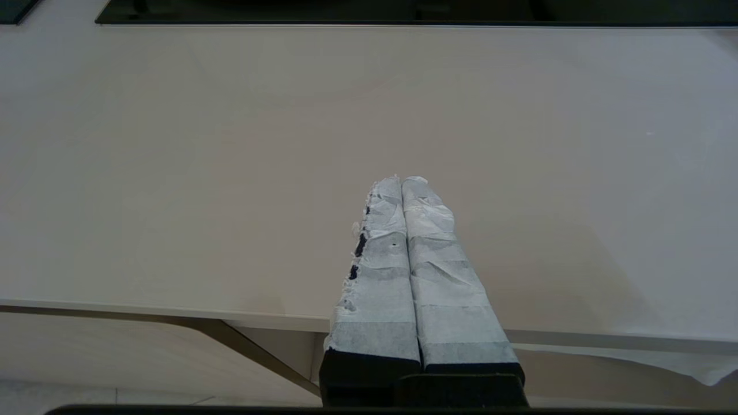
(1) Hey, which is nearer the camera, the table at <172, 172> or the surface at <646, 40>? Answer in a sentence.
Solution: Pretty sure it's the table at <172, 172>.
(2) Estimate how far the table at <172, 172> lies from the surface at <482, 87> in the physical scene. Tell me briefly.
Solution: About 10.2 inches.
(3) Tell me the distance from the viewpoint to the surface at <337, 188>. Answer in a sentence.
Solution: Its depth is about 10.6 inches.
(4) What depth would a depth sensor at the camera report for the surface at <258, 198>? Tell me briefly.
Solution: Estimated at 10.4 inches.
(5) How far from the camera would you say the surface at <482, 87> is? Answer in a sentence.
Solution: I'd say 12.5 inches.
(6) Compared with the surface at <144, 184>, is the surface at <671, 336> closer to the camera?
Solution: yes
(7) I need the actual distance from the surface at <74, 331> to the surface at <337, 188>, not the on-screen one. Tell me briefly.
Solution: Best guess: 7.8 inches.
